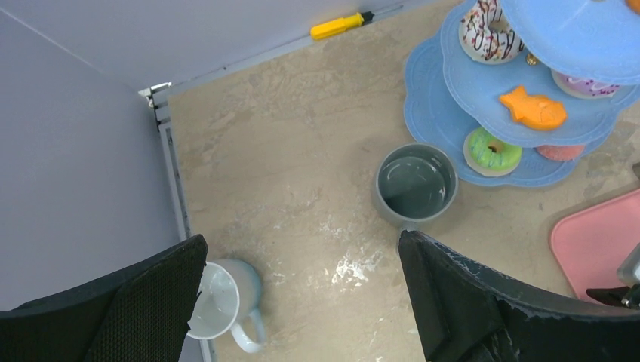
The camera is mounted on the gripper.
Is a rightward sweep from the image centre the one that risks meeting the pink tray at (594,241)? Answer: yes
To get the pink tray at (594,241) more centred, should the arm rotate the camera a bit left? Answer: no
